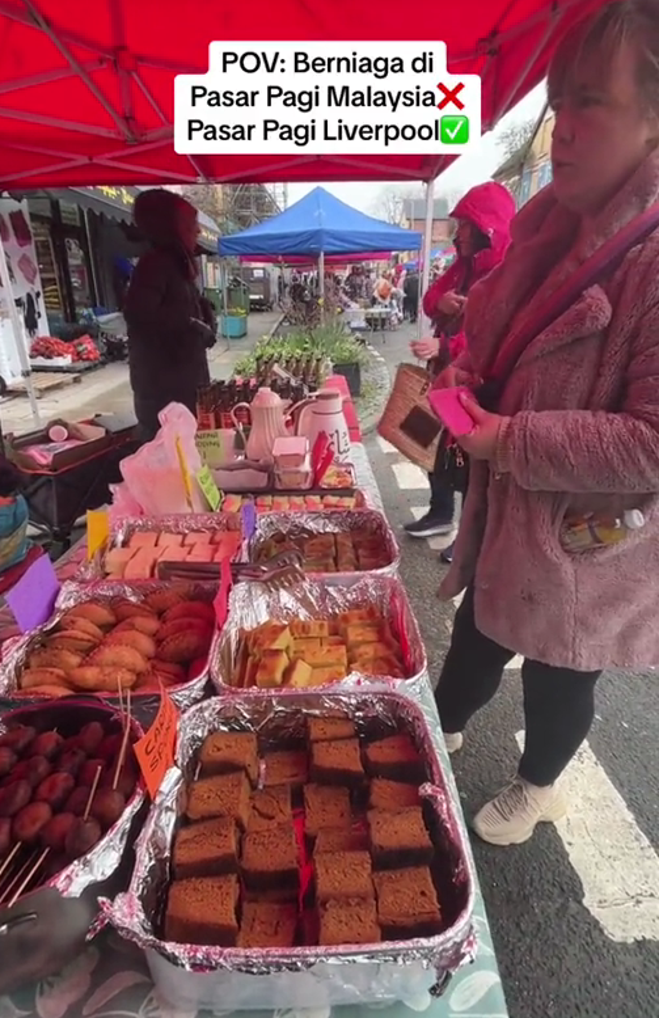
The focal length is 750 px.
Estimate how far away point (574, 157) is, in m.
0.860
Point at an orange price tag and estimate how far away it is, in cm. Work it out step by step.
Location: (159, 744)
Edges: (151, 797), (163, 687)
Apparent size = √((163 − 151)² + (797 − 687)²) = 111 px
Physical size ≈ 10.4 cm
Depth = focal length × physical size ÷ apparent size = 750 × 10.4 ÷ 111 = 70.3 cm
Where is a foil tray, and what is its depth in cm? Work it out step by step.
Location: (299, 963)
Edges: (157, 987), (440, 764)
Apparent size = √((440 − 157)² + (987 − 764)²) = 360 px
Physical size ≈ 28.9 cm
Depth = focal length × physical size ÷ apparent size = 750 × 28.9 ÷ 360 = 60.2 cm
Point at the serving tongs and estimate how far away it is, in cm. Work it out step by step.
Location: (241, 571)
Edges: (157, 571), (303, 571)
Apparent size = 303 − 157 = 146 px
Physical size ≈ 22.0 cm
Depth = focal length × physical size ÷ apparent size = 750 × 22.0 ÷ 146 = 113.0 cm
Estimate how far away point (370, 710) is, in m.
0.854
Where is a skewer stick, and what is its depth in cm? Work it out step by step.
Location: (123, 742)
Edges: (115, 790), (130, 691)
Apparent size = √((130 − 115)² + (790 − 691)²) = 100 px
Physical size ≈ 9.3 cm
Depth = focal length × physical size ÷ apparent size = 750 × 9.3 ÷ 100 = 69.8 cm
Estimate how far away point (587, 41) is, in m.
0.822
